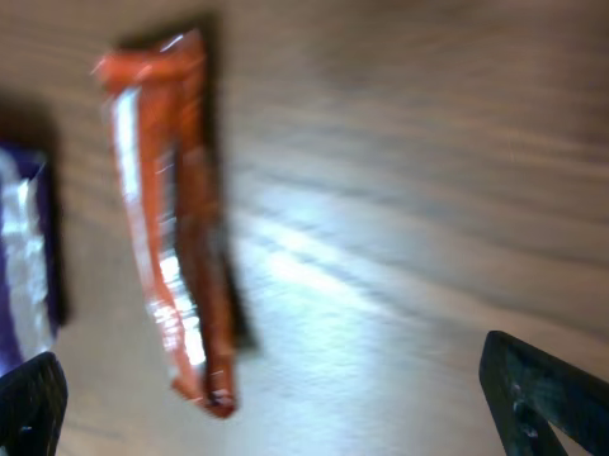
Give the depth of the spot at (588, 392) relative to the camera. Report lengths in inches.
2.9 inches
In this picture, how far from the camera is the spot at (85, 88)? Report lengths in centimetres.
17.4 centimetres
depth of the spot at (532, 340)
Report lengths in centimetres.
17.0 centimetres
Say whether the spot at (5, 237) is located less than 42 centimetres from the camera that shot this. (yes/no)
yes
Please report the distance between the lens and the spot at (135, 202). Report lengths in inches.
6.3 inches
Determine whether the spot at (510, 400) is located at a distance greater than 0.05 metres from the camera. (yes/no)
yes
